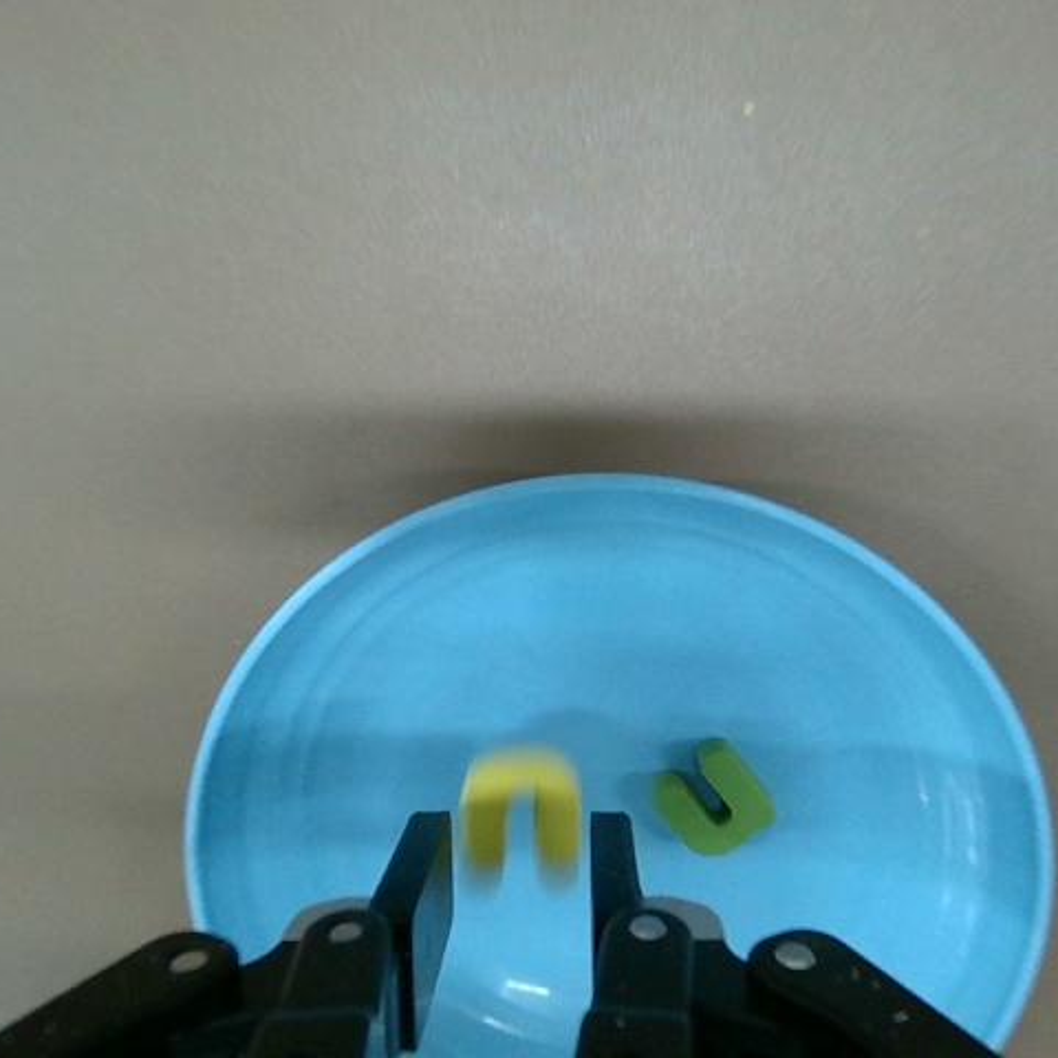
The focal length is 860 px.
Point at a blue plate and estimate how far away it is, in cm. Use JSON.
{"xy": [616, 618], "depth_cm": 19.8}
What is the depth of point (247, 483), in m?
0.20
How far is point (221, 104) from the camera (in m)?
0.18
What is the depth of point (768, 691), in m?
0.20
